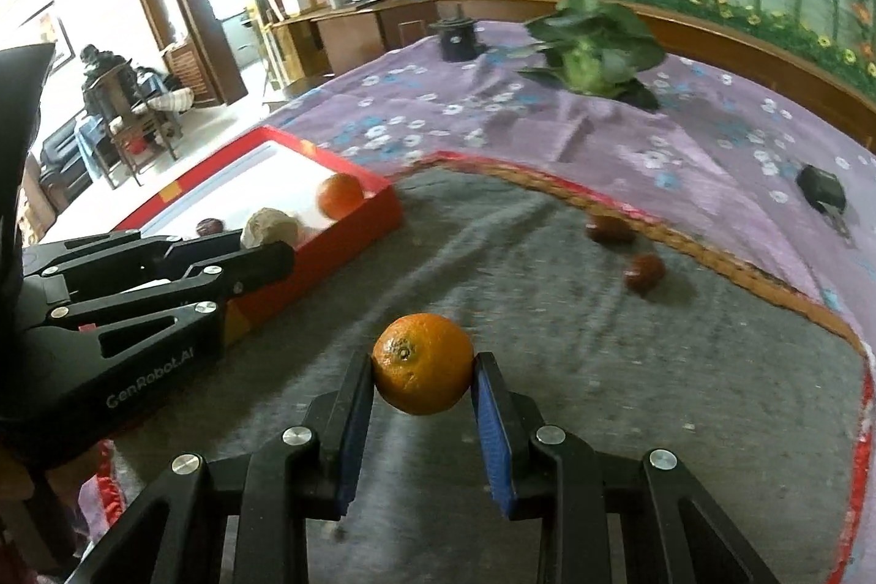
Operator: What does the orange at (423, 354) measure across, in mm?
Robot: 30 mm
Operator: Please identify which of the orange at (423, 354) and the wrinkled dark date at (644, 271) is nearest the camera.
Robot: The orange
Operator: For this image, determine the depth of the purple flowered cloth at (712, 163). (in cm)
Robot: 23 cm
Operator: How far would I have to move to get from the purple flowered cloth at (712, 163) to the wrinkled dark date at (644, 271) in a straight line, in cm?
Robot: 15 cm
